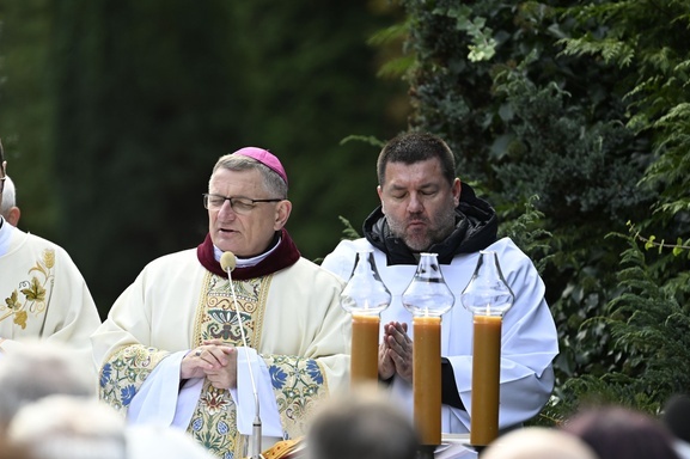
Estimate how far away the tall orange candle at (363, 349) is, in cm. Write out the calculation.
Edge pixels: (366, 315), (363, 383)
Real size: about 20.6 cm
Size in pixels = sqrt((366 - 363)^2 + (383 - 315)^2) = 68 px
Focal length: about 3410 px
Depth = focal length * real size / size in pixels = 3410 * 20.6 / 68 = 1033.0 cm
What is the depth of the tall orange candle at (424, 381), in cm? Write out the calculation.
Edge pixels: (427, 316), (426, 445)
Real size: about 39.2 cm
Size in pixels = sqrt((427 - 426)^2 + (445 - 316)^2) = 129 px
Depth = focal length * real size / size in pixels = 3410 * 39.2 / 129 = 1036.2 cm
